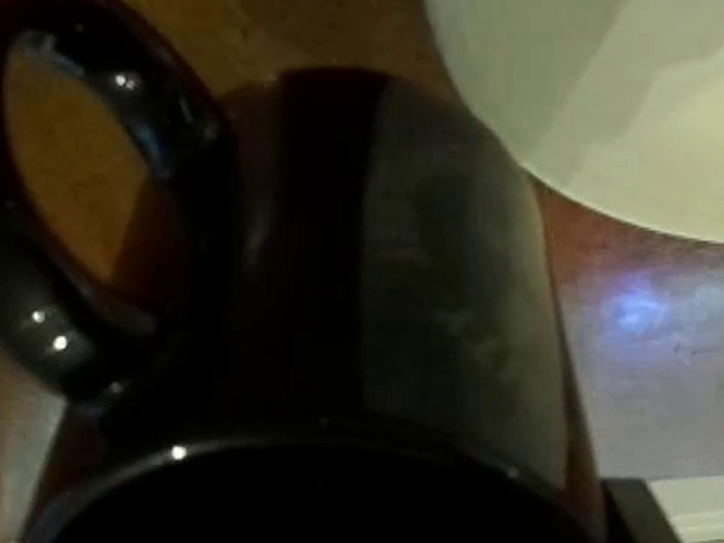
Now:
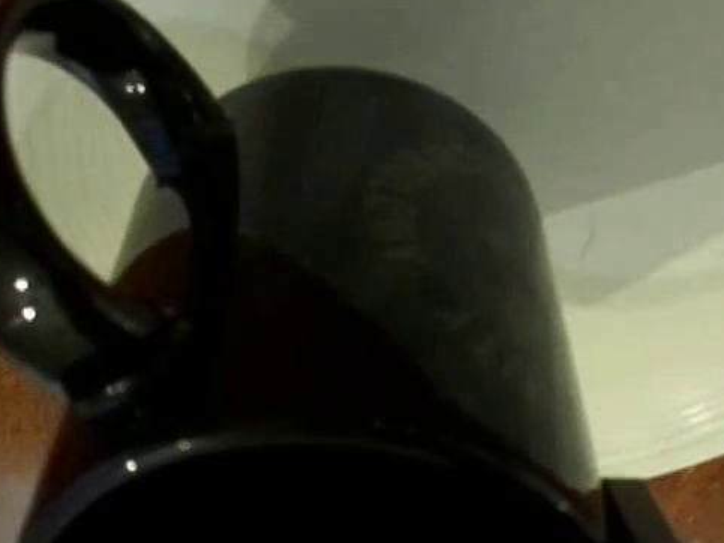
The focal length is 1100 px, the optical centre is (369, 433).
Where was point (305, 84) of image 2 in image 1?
moved
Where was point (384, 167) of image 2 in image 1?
moved
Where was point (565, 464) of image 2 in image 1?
on the gripper
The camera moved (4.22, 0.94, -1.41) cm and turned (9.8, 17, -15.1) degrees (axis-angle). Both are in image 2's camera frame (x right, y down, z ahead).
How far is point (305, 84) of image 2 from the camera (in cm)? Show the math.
Same point in image 1: it moved, so can't triangulate
Estimated depth ~ 18.8 cm
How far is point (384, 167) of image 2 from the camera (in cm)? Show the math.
Same point in image 1: it moved, so can't triangulate
Estimated depth ~ 16.8 cm
